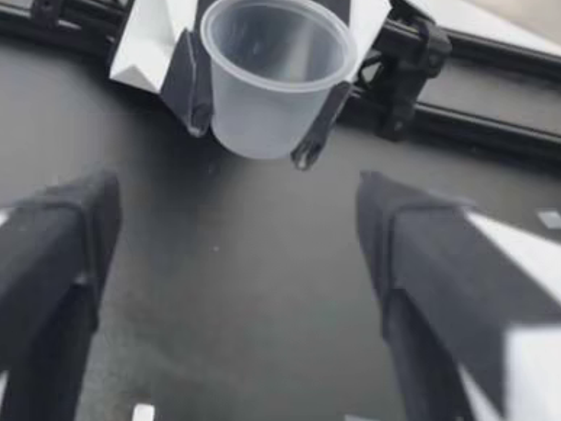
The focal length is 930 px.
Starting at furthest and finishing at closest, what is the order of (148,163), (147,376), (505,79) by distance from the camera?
1. (505,79)
2. (148,163)
3. (147,376)

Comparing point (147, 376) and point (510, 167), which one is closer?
point (147, 376)

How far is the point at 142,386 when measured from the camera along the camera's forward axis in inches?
17.24

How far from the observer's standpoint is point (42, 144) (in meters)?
0.584

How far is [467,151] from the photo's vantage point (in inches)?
28.82

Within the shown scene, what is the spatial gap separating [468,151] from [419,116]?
0.155 ft

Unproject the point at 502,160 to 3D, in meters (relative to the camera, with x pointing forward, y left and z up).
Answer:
(0.735, -0.174, 0.039)

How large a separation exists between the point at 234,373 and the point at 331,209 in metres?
0.180

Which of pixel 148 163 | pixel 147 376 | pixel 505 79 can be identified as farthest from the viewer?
pixel 505 79

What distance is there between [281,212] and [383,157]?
128 mm

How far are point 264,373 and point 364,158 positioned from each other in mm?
256

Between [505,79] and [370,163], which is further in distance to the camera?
[505,79]

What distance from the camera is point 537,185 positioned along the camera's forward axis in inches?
28.18

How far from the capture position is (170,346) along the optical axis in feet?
1.527

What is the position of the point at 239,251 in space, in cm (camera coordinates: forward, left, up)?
(54.6, 2.4, -2.4)

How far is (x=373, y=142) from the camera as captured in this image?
70.4 cm

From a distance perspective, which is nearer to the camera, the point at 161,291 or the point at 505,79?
the point at 161,291

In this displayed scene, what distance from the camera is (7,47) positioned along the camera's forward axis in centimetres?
68.5

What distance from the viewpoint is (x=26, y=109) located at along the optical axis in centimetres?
61.5

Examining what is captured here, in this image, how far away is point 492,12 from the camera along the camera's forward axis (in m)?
0.978

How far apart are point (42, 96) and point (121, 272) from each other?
193 mm

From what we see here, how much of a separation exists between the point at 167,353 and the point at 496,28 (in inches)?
24.71

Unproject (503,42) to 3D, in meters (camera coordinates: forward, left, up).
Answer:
(0.888, -0.212, 0.160)
